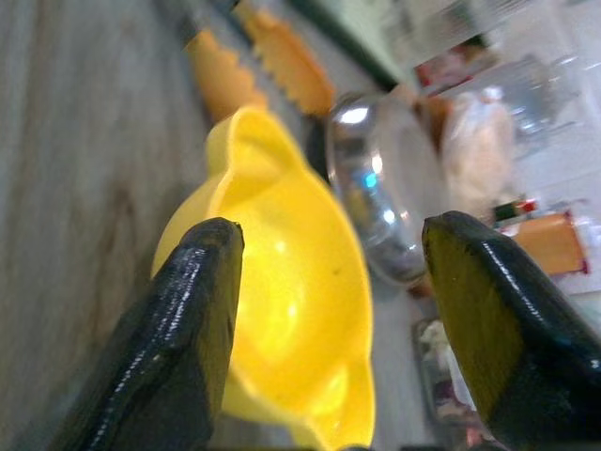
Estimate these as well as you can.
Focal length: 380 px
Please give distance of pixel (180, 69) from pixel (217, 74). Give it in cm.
1.7 centimeters
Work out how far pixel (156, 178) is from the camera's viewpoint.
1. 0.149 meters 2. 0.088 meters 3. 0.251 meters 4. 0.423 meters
1
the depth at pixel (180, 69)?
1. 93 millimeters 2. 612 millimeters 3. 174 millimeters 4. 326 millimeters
3
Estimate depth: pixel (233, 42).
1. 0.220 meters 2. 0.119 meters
1
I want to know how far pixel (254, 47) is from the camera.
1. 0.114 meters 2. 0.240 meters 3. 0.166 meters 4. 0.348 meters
2
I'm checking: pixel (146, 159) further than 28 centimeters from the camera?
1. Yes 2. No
2
